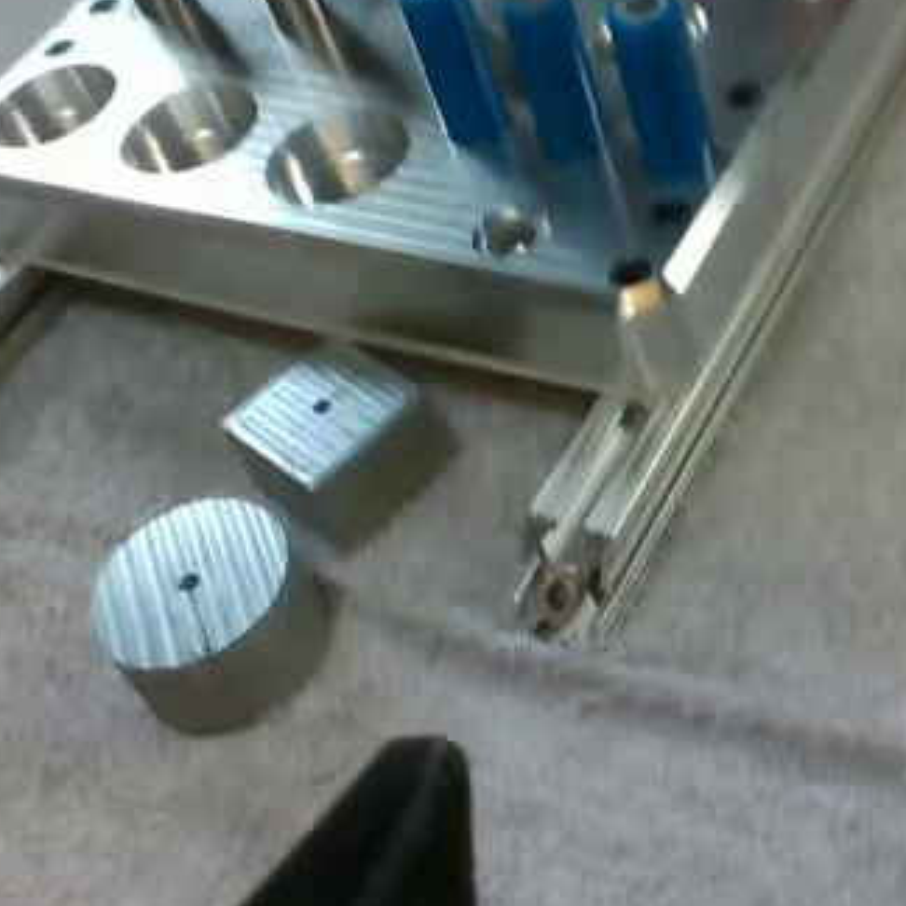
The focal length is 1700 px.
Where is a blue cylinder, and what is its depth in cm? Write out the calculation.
Pixel: (647, 23)
Endpoints: (627, 99), (701, 82)
Apparent span = √((701 − 627)² + (99 − 82)²) = 76 px
Actual span ≈ 1.8 cm
Depth = focal length × actual span / apparent span = 1700 × 1.8 / 76 = 40.3 cm
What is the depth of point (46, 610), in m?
0.450
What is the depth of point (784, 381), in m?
0.454
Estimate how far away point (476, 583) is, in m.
0.427
